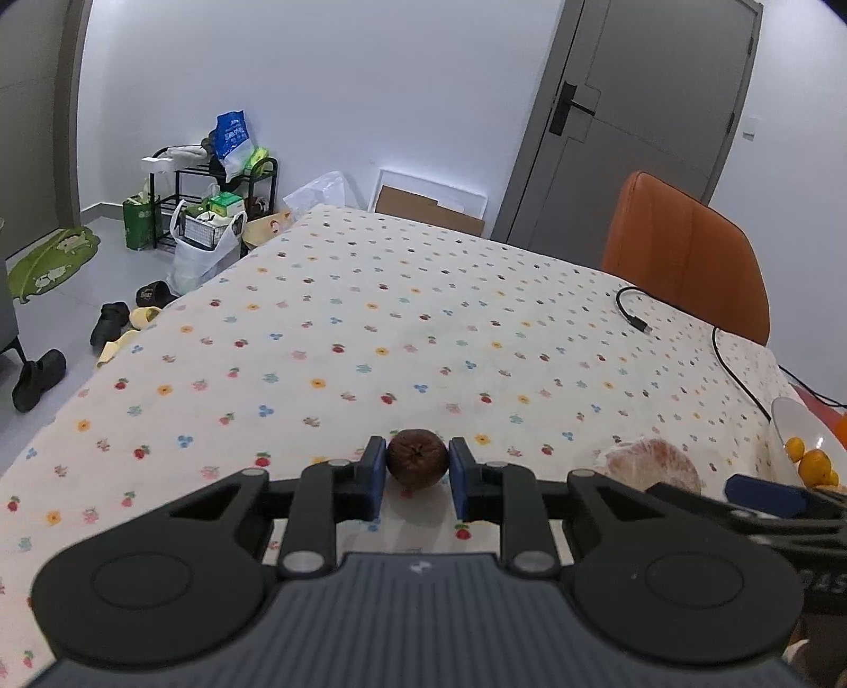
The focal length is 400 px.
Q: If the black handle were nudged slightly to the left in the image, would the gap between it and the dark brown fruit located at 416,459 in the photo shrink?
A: Yes.
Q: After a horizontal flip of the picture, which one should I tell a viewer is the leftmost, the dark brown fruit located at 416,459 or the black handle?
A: The black handle.
